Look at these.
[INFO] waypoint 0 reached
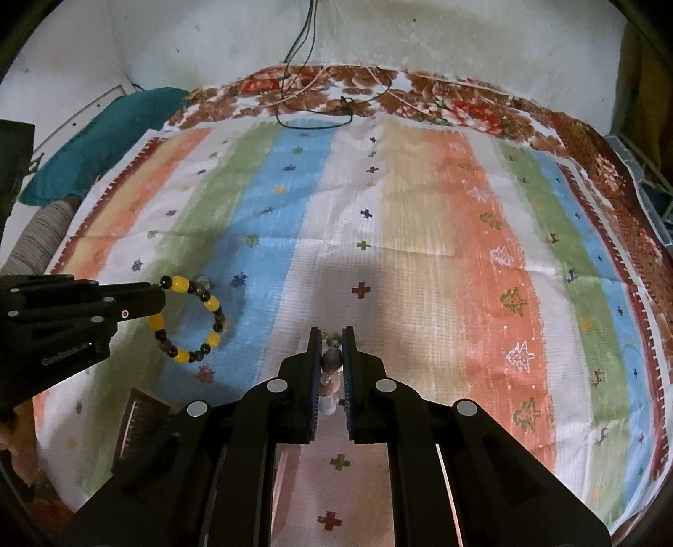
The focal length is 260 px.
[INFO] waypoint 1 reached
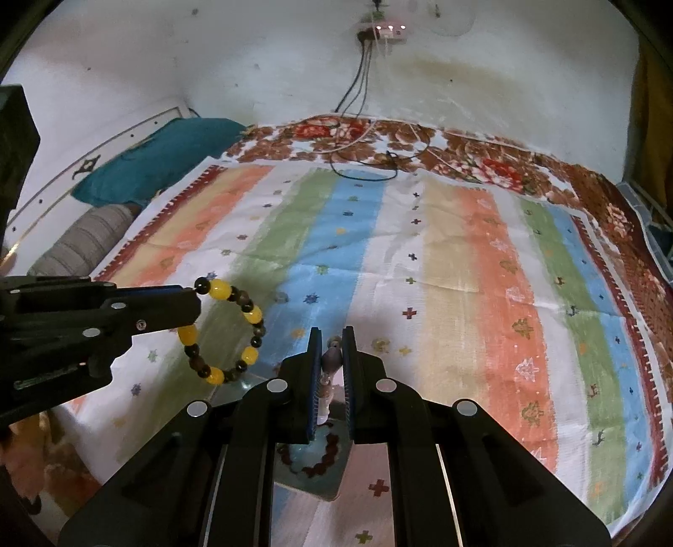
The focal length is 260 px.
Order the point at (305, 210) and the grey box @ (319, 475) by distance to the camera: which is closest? grey box @ (319, 475)
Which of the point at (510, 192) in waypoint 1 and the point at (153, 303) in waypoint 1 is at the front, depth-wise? point at (153, 303) in waypoint 1
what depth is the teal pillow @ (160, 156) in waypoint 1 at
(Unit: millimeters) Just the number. 651
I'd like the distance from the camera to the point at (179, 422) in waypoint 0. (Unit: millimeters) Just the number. 56
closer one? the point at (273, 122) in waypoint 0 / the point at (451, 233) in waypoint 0 point at (451, 233) in waypoint 0
